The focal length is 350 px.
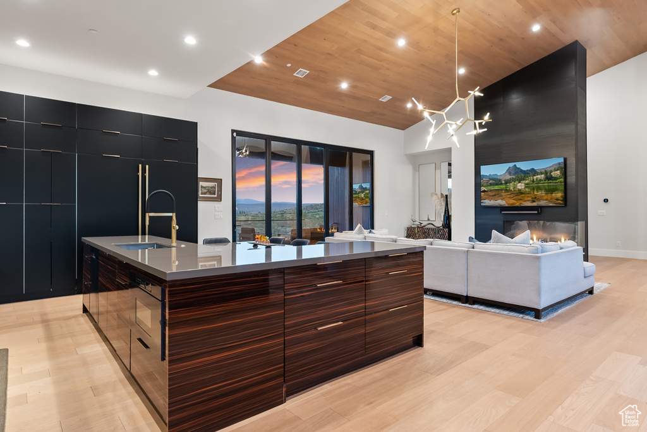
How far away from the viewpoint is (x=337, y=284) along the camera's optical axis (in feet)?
7.33

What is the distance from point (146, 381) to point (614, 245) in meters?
9.80

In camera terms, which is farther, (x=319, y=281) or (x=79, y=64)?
(x=79, y=64)

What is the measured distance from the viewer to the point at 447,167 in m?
9.24

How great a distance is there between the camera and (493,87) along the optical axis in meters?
7.62

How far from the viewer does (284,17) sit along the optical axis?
323 centimetres

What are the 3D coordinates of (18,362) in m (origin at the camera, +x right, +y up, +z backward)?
(-2.23, -1.06, -2.55)

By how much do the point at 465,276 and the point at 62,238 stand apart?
4962mm

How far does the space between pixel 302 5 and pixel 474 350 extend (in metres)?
3.21

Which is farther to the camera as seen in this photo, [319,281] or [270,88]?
[270,88]

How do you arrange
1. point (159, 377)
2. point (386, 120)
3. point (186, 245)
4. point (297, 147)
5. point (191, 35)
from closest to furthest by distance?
point (159, 377) → point (186, 245) → point (191, 35) → point (297, 147) → point (386, 120)

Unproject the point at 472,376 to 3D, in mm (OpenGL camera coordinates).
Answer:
(989, -1062, -2328)

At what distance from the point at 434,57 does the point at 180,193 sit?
4.84 meters

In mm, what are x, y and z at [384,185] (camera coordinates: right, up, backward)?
(1557, 774, -8945)

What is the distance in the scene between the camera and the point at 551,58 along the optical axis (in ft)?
22.1

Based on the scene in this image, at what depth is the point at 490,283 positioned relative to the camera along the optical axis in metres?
3.95

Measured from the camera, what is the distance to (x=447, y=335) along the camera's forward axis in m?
3.11

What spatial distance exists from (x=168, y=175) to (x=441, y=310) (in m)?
4.08

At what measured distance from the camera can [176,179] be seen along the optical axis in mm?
5117

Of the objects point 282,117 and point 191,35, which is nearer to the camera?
point 191,35

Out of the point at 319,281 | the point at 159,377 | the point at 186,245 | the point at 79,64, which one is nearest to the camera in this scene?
the point at 159,377

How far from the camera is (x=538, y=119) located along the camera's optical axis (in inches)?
273

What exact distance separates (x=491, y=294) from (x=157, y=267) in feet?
11.8
